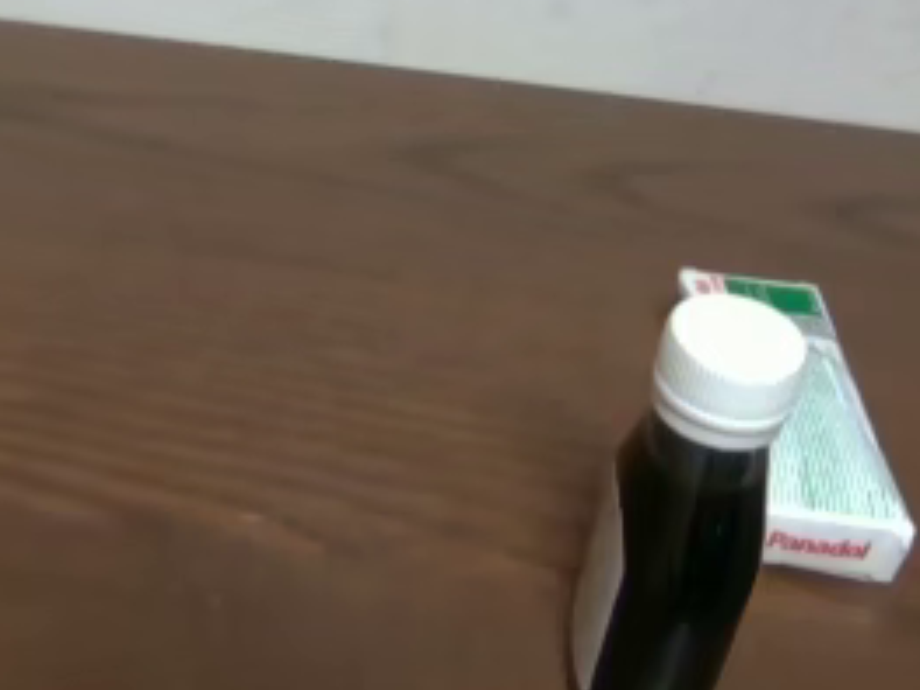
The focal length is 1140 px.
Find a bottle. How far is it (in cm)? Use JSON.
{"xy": [673, 562], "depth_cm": 24.9}
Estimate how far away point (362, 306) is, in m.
0.431
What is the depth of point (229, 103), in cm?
57.1
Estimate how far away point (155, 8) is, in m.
0.621
